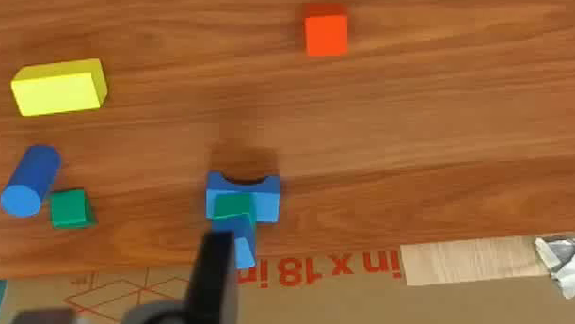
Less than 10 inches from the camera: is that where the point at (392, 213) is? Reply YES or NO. NO.
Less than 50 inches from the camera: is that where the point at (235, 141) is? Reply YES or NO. YES.
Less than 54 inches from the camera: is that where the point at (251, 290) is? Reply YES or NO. YES.
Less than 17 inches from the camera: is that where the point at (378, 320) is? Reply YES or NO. NO.
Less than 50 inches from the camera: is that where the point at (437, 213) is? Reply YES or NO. YES.
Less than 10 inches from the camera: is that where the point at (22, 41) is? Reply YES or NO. NO.
